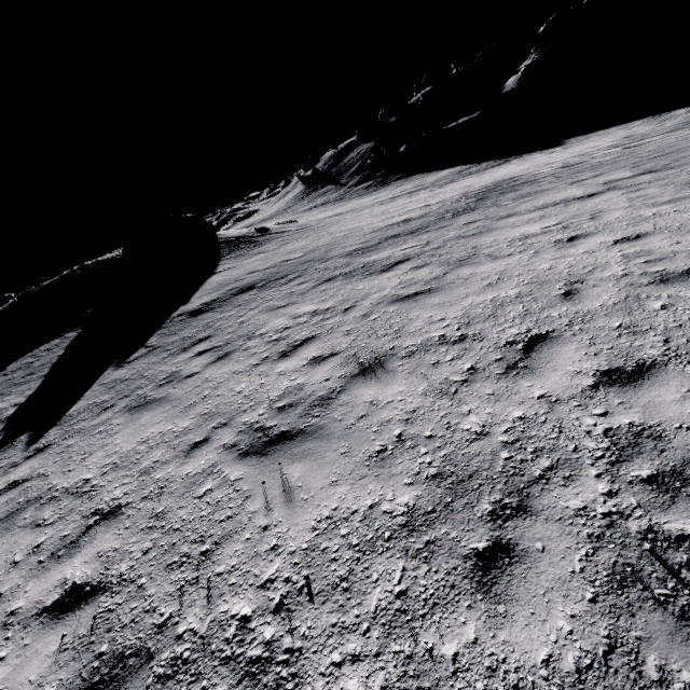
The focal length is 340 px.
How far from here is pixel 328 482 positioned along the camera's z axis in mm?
3535

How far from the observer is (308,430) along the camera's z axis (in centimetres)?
440

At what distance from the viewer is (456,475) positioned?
3072 millimetres

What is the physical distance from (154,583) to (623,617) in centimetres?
364

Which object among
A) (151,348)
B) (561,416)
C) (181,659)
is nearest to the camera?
(181,659)

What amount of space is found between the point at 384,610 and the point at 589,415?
2.40 m

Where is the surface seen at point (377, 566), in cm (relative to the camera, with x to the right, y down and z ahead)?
(25, 169, 263)

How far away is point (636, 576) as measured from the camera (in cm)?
206

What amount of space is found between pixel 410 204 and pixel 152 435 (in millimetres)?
20125

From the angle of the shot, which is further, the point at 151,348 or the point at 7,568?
the point at 151,348

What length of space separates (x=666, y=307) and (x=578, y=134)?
1510 inches

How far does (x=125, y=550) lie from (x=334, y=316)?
17.1ft

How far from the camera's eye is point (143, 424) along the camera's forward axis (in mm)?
6258

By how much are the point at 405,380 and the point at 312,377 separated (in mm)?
1645

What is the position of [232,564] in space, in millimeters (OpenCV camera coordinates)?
(-1012, 1971, 3100)

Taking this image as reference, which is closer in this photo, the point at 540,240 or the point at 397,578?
the point at 397,578

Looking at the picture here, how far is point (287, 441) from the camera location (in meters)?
4.36

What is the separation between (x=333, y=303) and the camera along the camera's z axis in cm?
835

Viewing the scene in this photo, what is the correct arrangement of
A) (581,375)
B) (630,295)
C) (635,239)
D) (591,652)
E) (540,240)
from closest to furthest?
(591,652), (581,375), (630,295), (635,239), (540,240)

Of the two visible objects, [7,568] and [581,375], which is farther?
[7,568]

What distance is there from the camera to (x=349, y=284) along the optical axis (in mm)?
9359

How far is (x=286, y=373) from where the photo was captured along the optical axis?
19.7 ft

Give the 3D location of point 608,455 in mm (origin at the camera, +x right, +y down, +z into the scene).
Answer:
(2103, 881, 2752)
